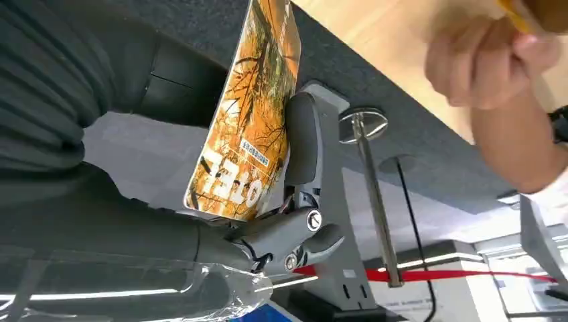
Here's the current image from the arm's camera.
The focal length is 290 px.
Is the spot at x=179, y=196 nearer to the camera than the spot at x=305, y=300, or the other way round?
spot at x=305, y=300
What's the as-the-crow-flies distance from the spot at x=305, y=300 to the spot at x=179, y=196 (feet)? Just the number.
5.6
